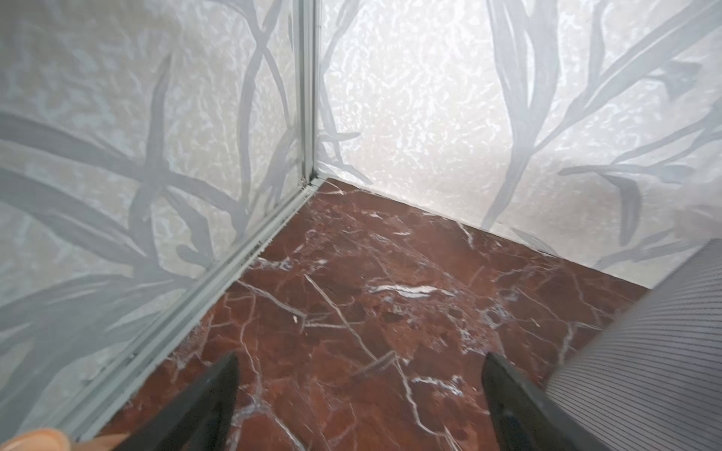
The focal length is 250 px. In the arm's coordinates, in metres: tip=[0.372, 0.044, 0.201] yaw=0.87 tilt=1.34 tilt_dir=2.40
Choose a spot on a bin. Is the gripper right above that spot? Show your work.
Bin: pixel (644, 371)
Spot straight below the gripper: below the image
Offset right in the image ≈ 0.214 m
Offset up in the image ≈ 0.033 m
Image right, in the arm's axes = (cos(yaw), sin(yaw)) = (cos(0.87), sin(0.87)) = (0.645, 0.764)
Image up, in the arm's axes = (-sin(yaw), cos(yaw)) = (-0.764, 0.645)
Move = offset right × image right + offset up × image up = 0.214 × (0.645, 0.764) + 0.033 × (-0.764, 0.645) = (0.113, 0.185) m
Target = tip + move = (0.372, 0.044) + (0.113, 0.185) = (0.485, 0.229) m
Distance to move = √(0.113² + 0.185²) = 0.217 m
Lined up (within 0.02 m)? 0.217 ≥ 0.02, so no
